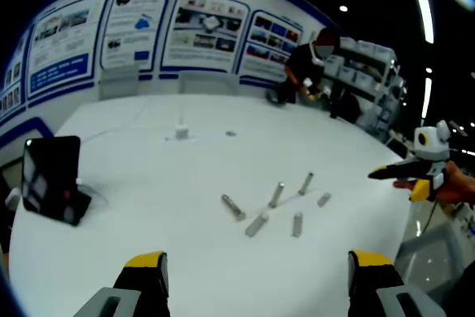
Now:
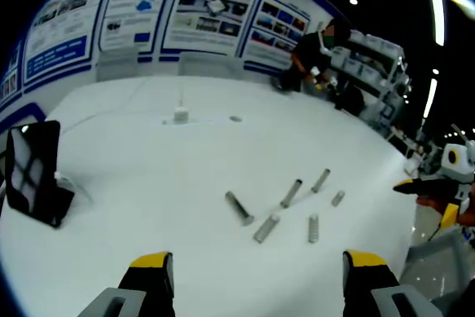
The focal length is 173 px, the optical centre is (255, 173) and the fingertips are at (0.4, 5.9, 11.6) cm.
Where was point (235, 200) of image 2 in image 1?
[229, 201]
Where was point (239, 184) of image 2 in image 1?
[233, 188]
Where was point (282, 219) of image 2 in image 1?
[270, 217]
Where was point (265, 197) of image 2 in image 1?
[256, 197]
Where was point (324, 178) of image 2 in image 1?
[309, 181]
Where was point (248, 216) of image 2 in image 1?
[240, 213]
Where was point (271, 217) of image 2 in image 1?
[261, 215]
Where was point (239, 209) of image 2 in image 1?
[233, 208]
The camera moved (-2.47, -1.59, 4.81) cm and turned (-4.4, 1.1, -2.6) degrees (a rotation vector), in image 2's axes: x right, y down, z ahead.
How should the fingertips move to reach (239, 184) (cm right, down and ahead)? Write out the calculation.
Match in image 1: (233, 188)
Lens distortion: small
With the camera's turn undone = (233, 188) rotated by (4.4, -1.1, 2.6) degrees = (229, 174)
Parallax in x = 229 − 239 = -10 px
Pixels from centre = 229 − 255 = -26 px
Depth = (focal length × move right − pixels from centre × move ahead) / parallax = (173 × (-2.47) − (-26) × 4.81) / (-10) = (-427.31 − (-125.06)) / (-10) = -302.25 / (-10) = 30.2 cm
Right of the camera = (x − centre x) × depth / focal length = (239 − 255) × 30.2 / 173 = -2.8 cm
Down from the camera = (y − centre y) × depth / focal length = (184 − 173) × 30.2 / 173 = 1.9 cm
Offset = (right, down, depth) − fingertips = (-2.8, 1.9, 30.2) − (0.4, 5.9, 11.6) = (-3.2, -4.0, 18.6) cm
Between the fingers? no
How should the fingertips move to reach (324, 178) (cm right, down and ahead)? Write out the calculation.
Match in image 1: (309, 181)
Lens distortion: too large to triangulate
Estimated depth ≈ 32.1 cm
Right of the camera ≈ 13.6 cm
Down from the camera ≈ 0.9 cm
Offset = (right, down, depth) − fingertips = (13.6, 0.9, 32.1) − (0.4, 5.9, 11.6) = (13.2, -5.0, 20.5) cm
Between the fingers? no
